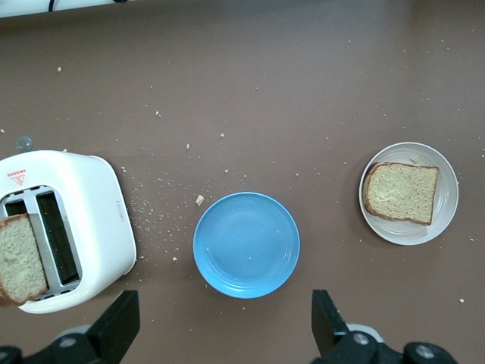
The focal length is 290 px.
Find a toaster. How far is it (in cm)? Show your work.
Position in the image: (70, 195)
Edge pixels: (50, 151), (83, 301)
Size in pixels = sqrt((83 - 50)^2 + (301 - 151)^2) = 154 px
True size ≈ 21.1 cm
Distance from the camera = focal length * true size / size in pixels = 290 * 21.1 / 154 = 39.7 cm
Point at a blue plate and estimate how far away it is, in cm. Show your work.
Position in the image: (246, 238)
Edge pixels: (194, 240), (298, 250)
Size in pixels = sqrt((298 - 194)^2 + (250 - 240)^2) = 104 px
True size ≈ 19.5 cm
Distance from the camera = focal length * true size / size in pixels = 290 * 19.5 / 104 = 54.4 cm
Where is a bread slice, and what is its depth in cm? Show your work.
Position in the image: (399, 189)
Edge pixels: (363, 186), (433, 196)
Size in pixels = sqrt((433 - 363)^2 + (196 - 186)^2) = 71 px
True size ≈ 13.9 cm
Distance from the camera = focal length * true size / size in pixels = 290 * 13.9 / 71 = 56.8 cm
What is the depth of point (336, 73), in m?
0.57
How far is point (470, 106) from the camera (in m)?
0.59
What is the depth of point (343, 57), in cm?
57.5
